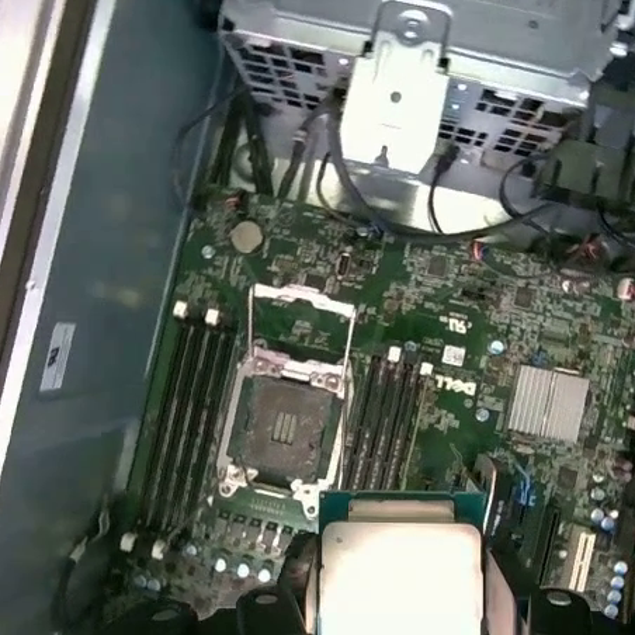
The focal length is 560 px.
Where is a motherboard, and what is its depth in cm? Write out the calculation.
Pixel: (340, 356)
Edges: (150, 389), (631, 485)
Size in the image = √((631 − 150)² + (485 − 389)²) = 490 px
Actual size ≈ 31.3 cm
Distance from the camera = focal length × actual size / size in the image = 560 × 31.3 / 490 = 35.8 cm
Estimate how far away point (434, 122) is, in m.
0.279
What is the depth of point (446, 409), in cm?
35.7
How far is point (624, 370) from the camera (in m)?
0.355
